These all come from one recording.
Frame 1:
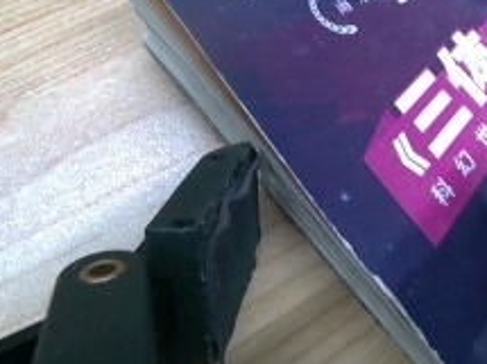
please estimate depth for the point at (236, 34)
Roughly 103 millimeters from the viewpoint.
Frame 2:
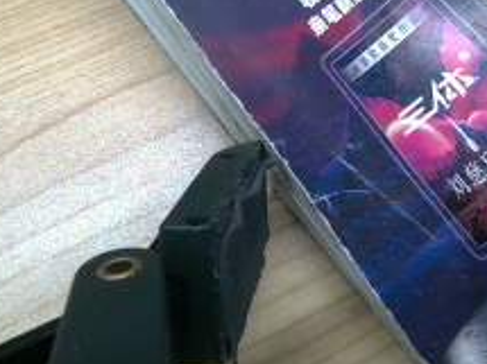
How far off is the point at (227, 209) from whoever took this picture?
74 millimeters.
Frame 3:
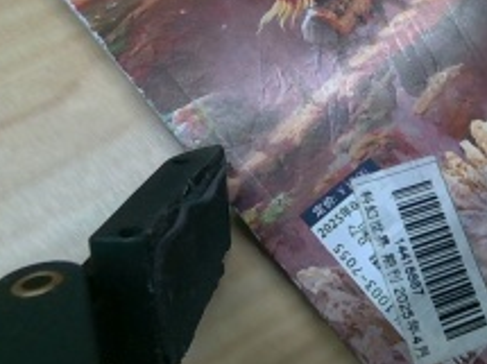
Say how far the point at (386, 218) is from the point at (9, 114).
Straight line: 87 millimeters.
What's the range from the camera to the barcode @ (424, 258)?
Around 88 millimeters.
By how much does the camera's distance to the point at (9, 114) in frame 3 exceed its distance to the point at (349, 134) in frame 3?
Estimated 26 millimeters.
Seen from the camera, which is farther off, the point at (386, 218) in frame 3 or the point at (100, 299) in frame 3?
Probably the point at (386, 218) in frame 3.
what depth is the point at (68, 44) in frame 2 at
Depth: 128 millimeters.
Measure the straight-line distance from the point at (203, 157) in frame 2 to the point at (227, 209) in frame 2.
Best guess: 43 millimeters.
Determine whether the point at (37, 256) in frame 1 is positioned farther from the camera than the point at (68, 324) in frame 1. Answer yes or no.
yes
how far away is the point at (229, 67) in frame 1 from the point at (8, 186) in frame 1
Approximately 54 millimeters.
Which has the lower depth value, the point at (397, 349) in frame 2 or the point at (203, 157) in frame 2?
Should be the point at (397, 349) in frame 2.
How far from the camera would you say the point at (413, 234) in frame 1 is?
It's roughly 97 millimeters from the lens.
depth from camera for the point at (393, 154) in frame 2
Around 95 millimeters.
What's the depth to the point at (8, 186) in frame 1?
It's roughly 114 millimeters from the lens.
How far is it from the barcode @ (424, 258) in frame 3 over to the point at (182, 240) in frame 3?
I get 44 millimeters.
